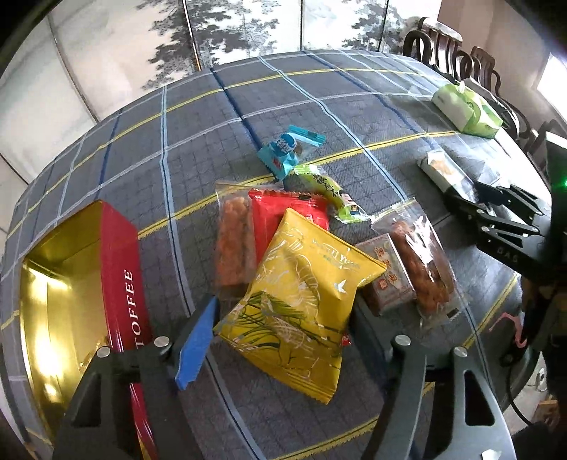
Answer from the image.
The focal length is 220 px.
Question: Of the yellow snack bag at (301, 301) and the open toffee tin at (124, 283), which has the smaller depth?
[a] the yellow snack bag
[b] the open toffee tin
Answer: a

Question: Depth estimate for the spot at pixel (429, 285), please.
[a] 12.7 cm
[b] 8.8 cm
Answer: a

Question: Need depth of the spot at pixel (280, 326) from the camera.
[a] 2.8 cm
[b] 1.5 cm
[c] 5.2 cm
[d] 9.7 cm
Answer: d

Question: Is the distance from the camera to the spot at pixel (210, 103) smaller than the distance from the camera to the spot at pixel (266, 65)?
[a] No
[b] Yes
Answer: b

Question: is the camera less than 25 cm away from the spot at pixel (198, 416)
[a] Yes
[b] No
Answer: a

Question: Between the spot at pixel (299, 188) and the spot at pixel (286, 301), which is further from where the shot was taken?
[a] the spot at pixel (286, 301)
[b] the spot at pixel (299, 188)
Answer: b

